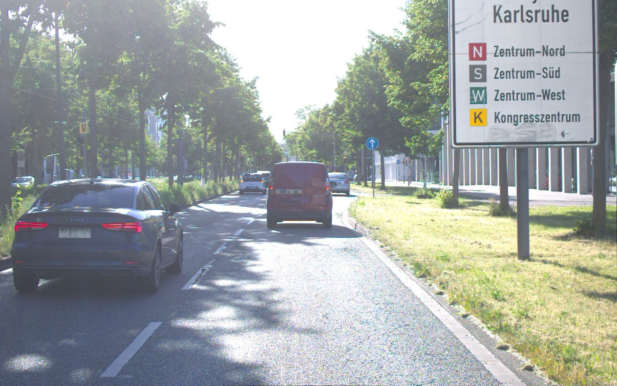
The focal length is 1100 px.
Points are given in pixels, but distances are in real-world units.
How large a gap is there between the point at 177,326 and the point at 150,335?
0.57 metres

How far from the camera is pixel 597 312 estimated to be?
1171 cm

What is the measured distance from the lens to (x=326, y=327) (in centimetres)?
1110

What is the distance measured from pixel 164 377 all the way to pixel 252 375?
68 centimetres

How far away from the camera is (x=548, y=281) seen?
576 inches

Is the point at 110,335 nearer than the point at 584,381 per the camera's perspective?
No

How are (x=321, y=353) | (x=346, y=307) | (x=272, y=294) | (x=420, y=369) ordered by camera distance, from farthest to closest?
(x=272, y=294) > (x=346, y=307) > (x=321, y=353) > (x=420, y=369)

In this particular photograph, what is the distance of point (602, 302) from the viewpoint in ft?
41.9

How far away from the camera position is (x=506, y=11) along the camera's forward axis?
17612 mm

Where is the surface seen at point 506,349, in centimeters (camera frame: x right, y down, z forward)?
(170, 136, 935)

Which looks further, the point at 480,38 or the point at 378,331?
the point at 480,38

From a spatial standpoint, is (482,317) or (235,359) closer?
(235,359)

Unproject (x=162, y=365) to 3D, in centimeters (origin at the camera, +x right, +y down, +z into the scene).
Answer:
(-118, 143, 901)

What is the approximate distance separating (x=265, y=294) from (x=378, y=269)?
410cm

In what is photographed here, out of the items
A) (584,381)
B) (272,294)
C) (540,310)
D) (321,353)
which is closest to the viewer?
(584,381)

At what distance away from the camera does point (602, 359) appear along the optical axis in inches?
344

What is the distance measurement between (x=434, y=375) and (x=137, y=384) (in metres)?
2.33

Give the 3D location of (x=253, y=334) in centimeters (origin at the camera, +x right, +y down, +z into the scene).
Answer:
(-52, 142, 1079)

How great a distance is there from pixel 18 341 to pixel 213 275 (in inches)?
259

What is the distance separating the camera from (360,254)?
20.8 m

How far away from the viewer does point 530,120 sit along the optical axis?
17.6 meters

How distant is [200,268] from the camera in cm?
1781

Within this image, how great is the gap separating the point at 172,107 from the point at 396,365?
1676 inches
